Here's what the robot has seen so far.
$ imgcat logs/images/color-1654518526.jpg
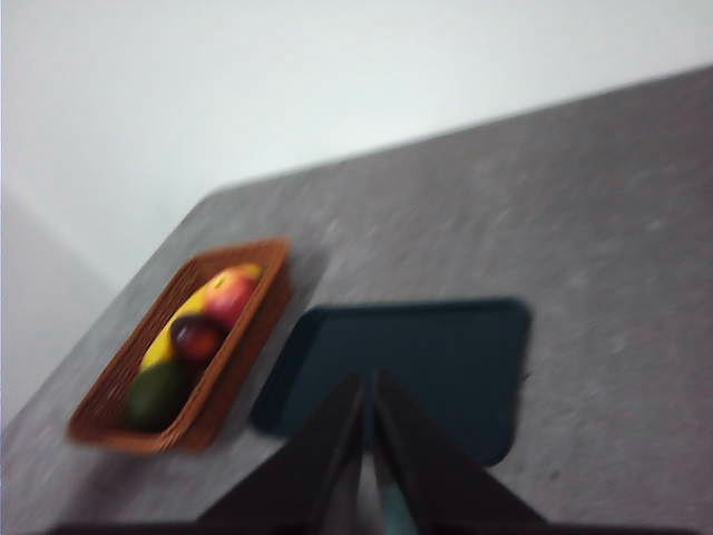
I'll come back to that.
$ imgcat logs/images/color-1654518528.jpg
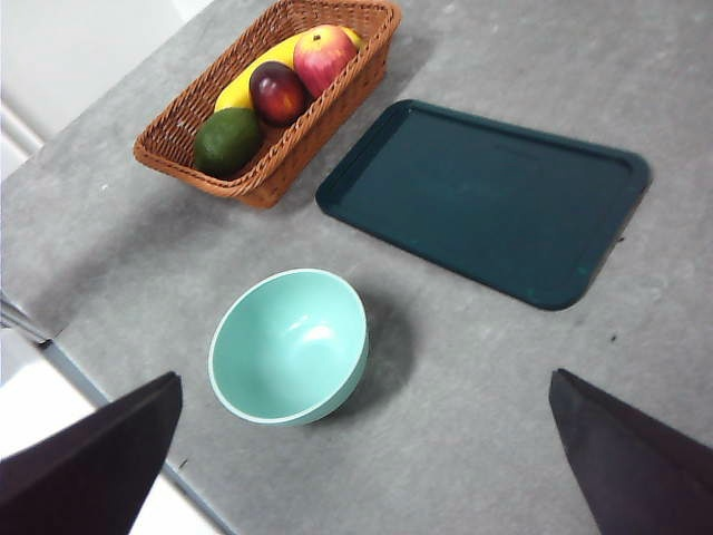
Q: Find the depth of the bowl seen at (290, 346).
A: approximately 41.0 centimetres
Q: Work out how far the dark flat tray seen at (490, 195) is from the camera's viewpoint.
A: approximately 44.9 centimetres
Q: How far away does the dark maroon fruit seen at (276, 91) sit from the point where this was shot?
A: approximately 53.6 centimetres
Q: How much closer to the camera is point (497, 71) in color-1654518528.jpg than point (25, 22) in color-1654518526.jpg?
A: 36.9 centimetres
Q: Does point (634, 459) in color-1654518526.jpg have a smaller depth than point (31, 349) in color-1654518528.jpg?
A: yes
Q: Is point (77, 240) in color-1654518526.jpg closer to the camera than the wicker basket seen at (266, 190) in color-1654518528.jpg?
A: no
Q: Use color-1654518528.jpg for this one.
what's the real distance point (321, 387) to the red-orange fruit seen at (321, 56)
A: approximately 34.3 centimetres
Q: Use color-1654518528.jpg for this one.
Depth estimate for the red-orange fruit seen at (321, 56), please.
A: approximately 52.6 centimetres
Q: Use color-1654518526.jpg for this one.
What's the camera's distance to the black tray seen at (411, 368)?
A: approximately 47.1 centimetres
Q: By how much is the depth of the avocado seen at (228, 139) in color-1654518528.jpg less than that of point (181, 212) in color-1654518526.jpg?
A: 62.2 centimetres
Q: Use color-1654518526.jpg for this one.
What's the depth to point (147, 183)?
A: approximately 111.7 centimetres
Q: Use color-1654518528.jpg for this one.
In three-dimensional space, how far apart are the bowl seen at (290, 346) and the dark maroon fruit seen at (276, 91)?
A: approximately 28.3 centimetres
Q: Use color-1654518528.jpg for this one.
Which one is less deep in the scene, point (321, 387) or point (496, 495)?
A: point (496, 495)
